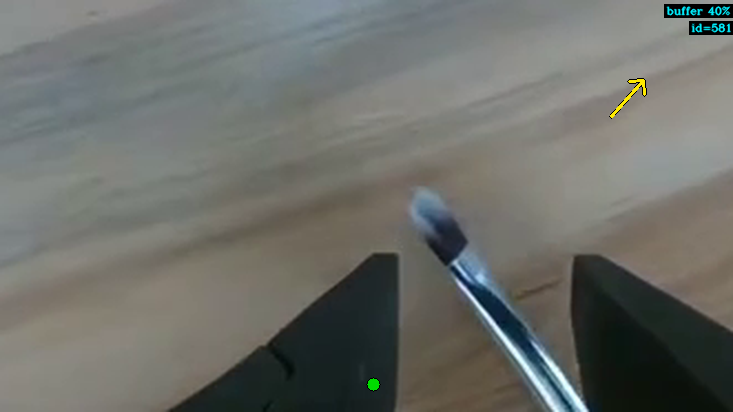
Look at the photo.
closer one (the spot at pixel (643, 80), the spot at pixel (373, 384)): spot at pixel (373, 384)
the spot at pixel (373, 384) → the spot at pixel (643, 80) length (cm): 7.2
